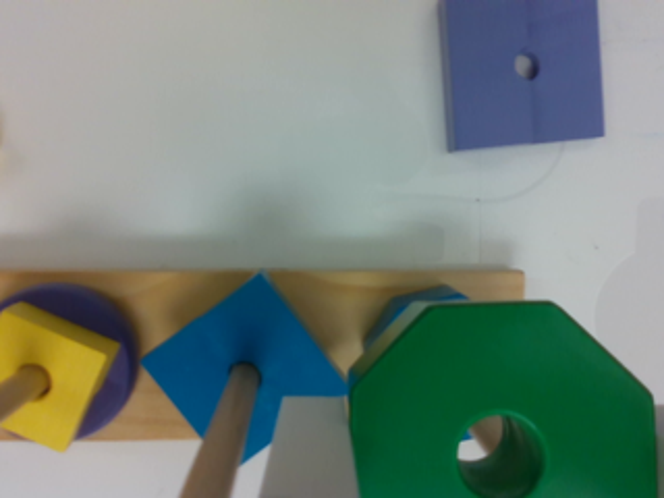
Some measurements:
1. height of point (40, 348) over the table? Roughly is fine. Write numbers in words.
six centimetres
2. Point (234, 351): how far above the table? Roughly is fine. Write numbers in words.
six centimetres
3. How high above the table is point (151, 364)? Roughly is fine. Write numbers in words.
five centimetres
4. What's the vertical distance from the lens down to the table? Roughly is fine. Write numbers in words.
thirty-four centimetres
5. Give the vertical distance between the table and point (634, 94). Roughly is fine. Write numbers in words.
zero centimetres
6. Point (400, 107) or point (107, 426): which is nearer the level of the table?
point (400, 107)
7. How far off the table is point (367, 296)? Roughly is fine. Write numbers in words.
two centimetres
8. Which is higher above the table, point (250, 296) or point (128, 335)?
point (250, 296)
